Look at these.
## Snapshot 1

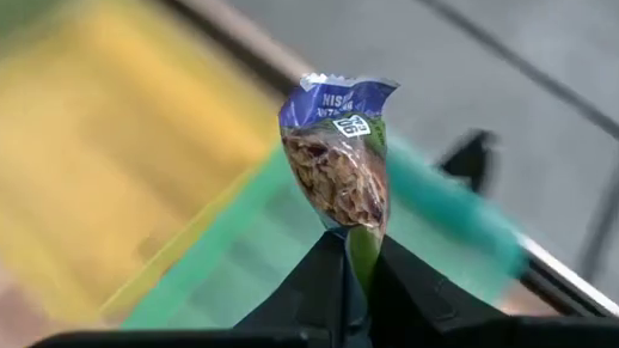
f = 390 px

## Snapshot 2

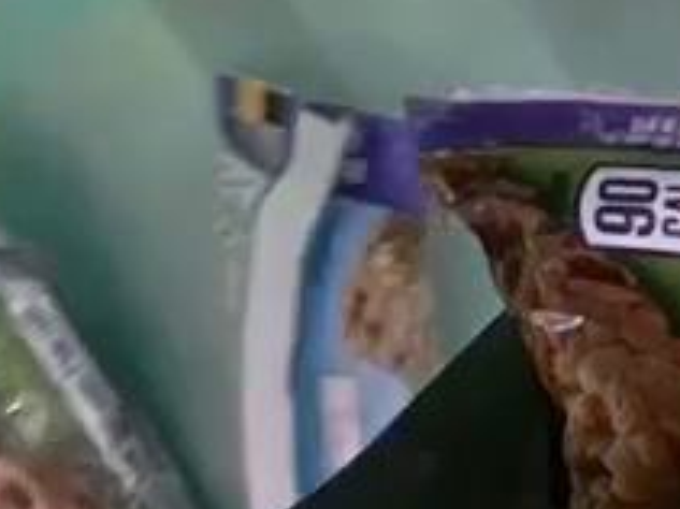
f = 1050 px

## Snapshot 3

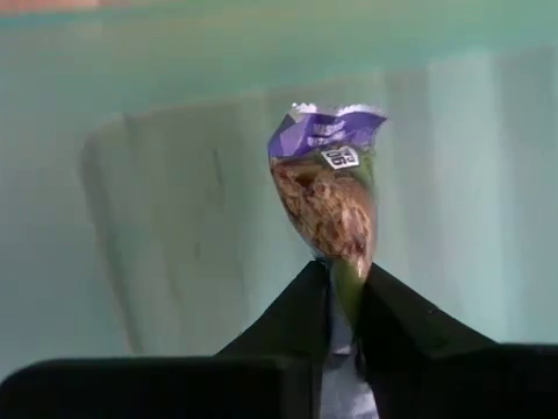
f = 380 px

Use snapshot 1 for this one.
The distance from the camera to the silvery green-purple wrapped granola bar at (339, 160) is 9.4 centimeters.
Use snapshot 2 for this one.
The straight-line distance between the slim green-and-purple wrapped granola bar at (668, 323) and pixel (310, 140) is 7.2 centimeters.
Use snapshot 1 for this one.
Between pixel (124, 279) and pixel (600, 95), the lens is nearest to pixel (124, 279).
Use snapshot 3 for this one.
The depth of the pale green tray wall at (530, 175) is 15.3 centimeters.
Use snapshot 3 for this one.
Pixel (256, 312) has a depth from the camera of 14.2 centimeters.
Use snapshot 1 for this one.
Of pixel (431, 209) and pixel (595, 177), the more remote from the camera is pixel (595, 177).
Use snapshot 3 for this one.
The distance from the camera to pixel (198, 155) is 13.1 centimeters.
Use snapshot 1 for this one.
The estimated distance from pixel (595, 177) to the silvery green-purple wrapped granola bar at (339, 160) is 120.9 centimeters.
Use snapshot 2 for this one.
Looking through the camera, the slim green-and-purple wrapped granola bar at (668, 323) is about 7.6 centimeters away.
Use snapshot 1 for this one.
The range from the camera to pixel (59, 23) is 35.5 centimeters.
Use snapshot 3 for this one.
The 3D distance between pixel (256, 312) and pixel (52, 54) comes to 10.9 centimeters.
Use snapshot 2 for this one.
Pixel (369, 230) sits 14.1 centimeters from the camera.
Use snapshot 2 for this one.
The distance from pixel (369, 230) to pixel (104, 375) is 5.6 centimeters.
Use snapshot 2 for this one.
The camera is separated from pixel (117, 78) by 15.8 centimeters.
